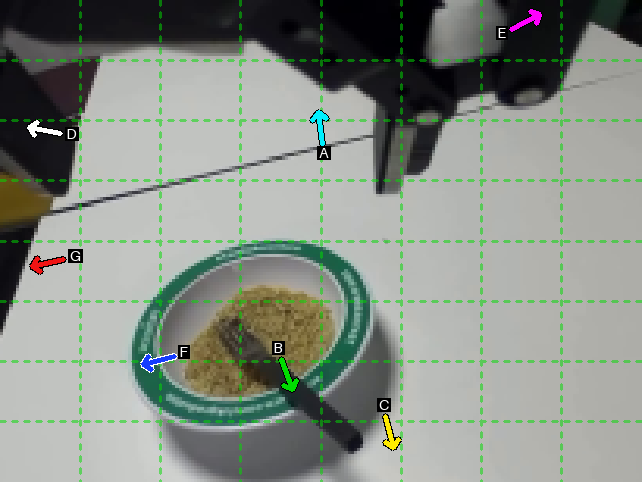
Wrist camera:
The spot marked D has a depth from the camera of 139 millimetres.
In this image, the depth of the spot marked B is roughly 309 millimetres.
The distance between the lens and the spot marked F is 358 millimetres.
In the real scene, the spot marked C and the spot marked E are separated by 299 millimetres, point to point.
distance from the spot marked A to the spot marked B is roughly 457 millimetres
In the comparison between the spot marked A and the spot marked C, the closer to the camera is the spot marked C.
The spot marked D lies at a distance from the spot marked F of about 247 millimetres.
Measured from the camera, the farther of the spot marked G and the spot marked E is the spot marked G.
